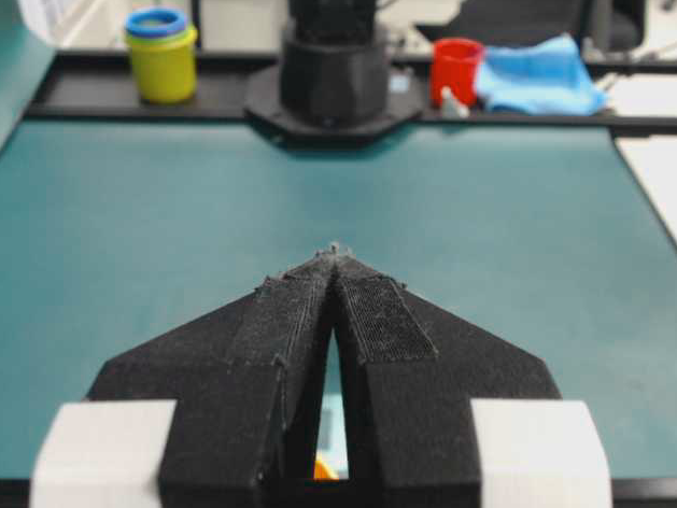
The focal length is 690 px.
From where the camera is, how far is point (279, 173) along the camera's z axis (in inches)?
30.75

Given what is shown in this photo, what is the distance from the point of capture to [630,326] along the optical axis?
22.50 inches

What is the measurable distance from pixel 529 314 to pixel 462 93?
1.240ft

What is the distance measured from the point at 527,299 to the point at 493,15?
1.251 m

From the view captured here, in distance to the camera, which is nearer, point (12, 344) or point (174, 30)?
point (12, 344)

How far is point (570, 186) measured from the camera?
0.774m

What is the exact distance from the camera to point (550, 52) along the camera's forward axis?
90.3cm

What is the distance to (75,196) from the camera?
2.386 ft

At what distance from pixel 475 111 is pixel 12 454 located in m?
0.658

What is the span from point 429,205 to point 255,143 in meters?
0.247

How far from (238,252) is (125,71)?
45.6 centimetres

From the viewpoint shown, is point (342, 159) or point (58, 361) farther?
point (342, 159)

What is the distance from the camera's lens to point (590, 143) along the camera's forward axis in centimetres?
87.3

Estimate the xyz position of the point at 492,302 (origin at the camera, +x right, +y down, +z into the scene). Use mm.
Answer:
(132, 42, 590)

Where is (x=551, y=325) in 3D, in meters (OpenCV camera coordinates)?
(0.176, 0.059, 0.568)

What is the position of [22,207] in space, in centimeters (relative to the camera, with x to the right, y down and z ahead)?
(-33.1, -4.9, 70.8)

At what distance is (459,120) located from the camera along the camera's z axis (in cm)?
85.7

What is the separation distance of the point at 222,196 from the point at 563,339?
1.241 feet

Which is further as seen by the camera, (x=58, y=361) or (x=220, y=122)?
(x=220, y=122)

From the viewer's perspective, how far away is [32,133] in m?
0.853

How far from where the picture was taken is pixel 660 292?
2.012 ft
